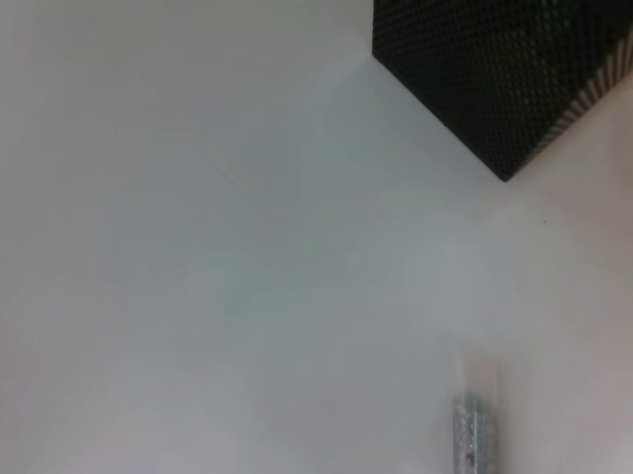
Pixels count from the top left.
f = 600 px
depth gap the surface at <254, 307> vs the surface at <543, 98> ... 5.5 cm
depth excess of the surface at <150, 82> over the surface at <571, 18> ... 10.5 cm
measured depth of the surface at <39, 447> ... 20.6 cm
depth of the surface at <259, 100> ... 22.7 cm
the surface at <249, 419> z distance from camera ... 20.3 cm
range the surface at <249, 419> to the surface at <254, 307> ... 3.8 cm
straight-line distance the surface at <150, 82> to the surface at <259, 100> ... 4.3 cm
